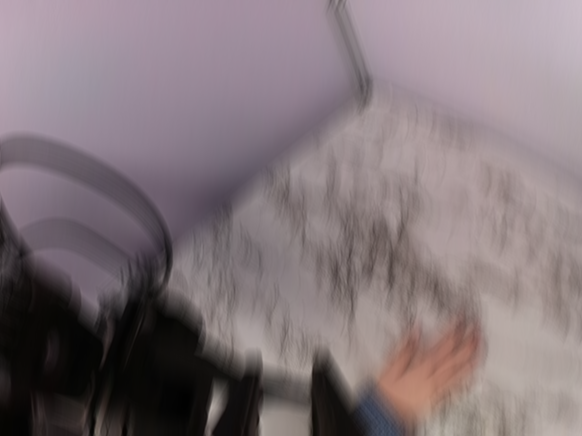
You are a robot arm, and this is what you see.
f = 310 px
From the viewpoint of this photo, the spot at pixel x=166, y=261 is 66.7 cm away.
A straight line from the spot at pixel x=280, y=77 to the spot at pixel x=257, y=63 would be 6.6 cm long.
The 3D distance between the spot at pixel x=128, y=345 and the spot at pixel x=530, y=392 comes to 43.5 cm.
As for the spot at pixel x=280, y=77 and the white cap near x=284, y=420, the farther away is the spot at pixel x=280, y=77.
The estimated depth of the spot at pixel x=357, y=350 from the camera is 40.2 cm.
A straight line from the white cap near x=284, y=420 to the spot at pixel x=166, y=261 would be 64.8 cm long.
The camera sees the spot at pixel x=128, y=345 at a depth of 13.1 cm.
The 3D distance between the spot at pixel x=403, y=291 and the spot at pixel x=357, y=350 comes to 10.7 cm.
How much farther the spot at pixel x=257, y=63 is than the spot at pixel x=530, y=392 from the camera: 34.4 cm.
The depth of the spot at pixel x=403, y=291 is 42.5 cm.
